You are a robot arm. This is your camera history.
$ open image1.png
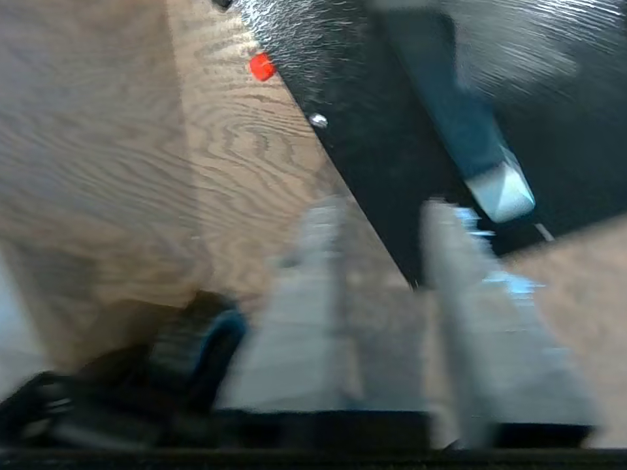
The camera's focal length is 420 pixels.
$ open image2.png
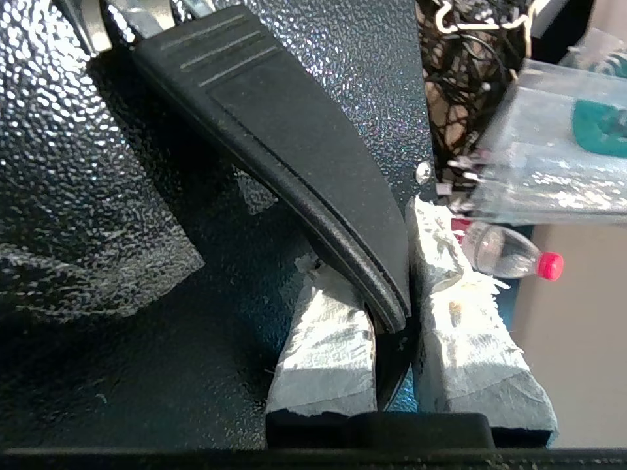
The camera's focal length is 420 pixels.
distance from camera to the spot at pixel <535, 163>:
43 cm
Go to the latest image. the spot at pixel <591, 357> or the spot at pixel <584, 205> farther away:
the spot at pixel <591, 357>
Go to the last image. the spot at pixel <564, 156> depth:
42 cm
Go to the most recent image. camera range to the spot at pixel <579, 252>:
58 cm
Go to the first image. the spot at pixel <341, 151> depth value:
26 cm
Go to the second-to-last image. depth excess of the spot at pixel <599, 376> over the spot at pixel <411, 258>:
17 cm
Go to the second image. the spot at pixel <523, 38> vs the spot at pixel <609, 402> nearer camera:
the spot at pixel <609, 402>
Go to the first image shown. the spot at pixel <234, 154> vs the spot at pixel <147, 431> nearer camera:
the spot at pixel <147, 431>
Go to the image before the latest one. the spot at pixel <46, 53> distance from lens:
47 cm
